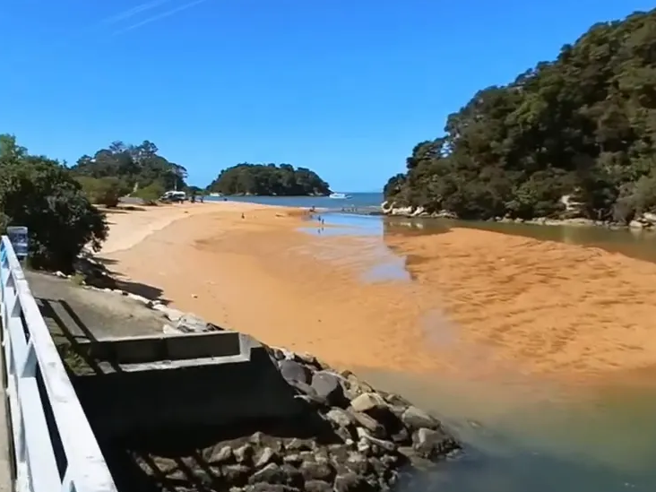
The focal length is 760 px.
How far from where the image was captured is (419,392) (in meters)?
16.2

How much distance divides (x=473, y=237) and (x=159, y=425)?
4634 centimetres

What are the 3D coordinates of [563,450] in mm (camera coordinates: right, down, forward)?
(3472, 3187, 13400)

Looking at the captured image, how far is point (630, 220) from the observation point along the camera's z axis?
7088 cm

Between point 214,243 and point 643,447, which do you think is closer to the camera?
point 643,447

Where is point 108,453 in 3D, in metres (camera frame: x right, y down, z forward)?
(-3.17, 3.02, 10.72)

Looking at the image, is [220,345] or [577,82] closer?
[220,345]

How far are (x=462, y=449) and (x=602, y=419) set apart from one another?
10.8ft

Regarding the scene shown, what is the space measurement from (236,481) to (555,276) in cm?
2585

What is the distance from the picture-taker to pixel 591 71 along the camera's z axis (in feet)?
287

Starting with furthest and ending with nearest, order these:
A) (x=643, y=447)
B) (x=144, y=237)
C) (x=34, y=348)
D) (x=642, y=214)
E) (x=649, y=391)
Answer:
(x=642, y=214) > (x=144, y=237) > (x=649, y=391) > (x=643, y=447) > (x=34, y=348)

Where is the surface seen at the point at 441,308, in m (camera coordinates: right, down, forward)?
(3.28, 1.96, 25.90)

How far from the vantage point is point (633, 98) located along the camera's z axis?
78.3 meters

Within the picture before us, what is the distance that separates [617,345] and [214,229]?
41.3 m

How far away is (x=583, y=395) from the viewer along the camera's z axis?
16618mm

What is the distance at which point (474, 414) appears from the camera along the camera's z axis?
1500 centimetres

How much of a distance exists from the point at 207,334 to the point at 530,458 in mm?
5288

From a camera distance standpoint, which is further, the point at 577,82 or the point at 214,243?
the point at 577,82

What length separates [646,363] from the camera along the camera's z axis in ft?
64.4

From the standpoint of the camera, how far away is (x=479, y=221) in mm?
83189

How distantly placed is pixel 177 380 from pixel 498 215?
252ft

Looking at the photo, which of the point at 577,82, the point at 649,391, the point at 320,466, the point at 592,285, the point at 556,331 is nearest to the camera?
the point at 320,466

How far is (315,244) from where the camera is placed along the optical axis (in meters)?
50.7
